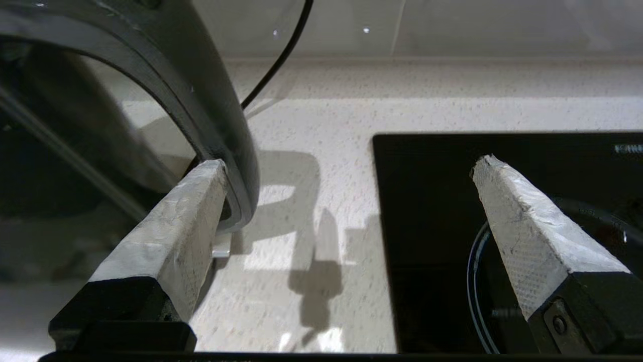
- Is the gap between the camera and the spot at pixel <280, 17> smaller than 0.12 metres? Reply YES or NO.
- NO.
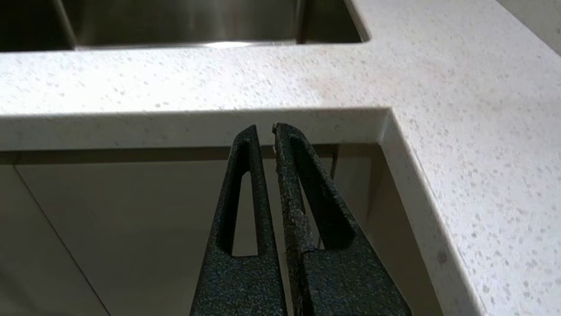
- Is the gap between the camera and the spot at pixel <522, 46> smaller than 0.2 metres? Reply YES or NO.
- NO.
